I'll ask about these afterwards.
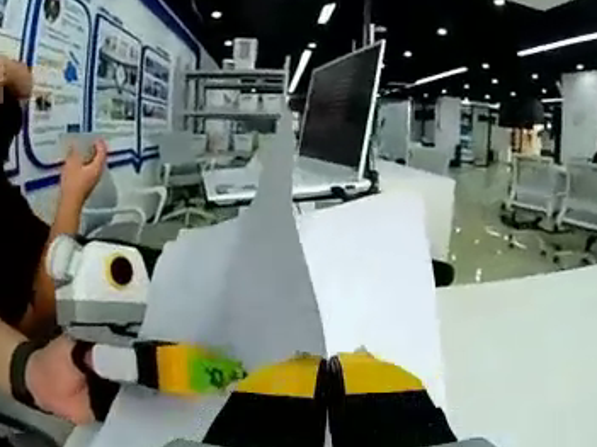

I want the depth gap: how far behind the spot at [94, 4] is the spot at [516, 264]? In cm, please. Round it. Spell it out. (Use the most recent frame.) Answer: Seventy-six centimetres
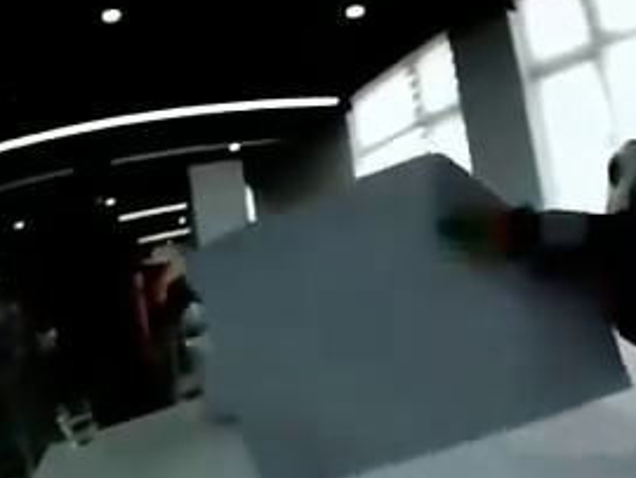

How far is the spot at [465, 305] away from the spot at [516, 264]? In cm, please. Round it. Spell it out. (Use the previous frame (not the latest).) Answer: Two hundred seventy-one centimetres
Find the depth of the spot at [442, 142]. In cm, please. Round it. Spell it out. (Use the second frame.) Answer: Three hundred eighty-two centimetres
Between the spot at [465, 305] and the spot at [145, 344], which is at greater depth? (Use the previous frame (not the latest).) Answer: The spot at [465, 305]
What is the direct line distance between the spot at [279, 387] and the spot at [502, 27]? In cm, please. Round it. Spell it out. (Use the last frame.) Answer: Three hundred thirty-five centimetres
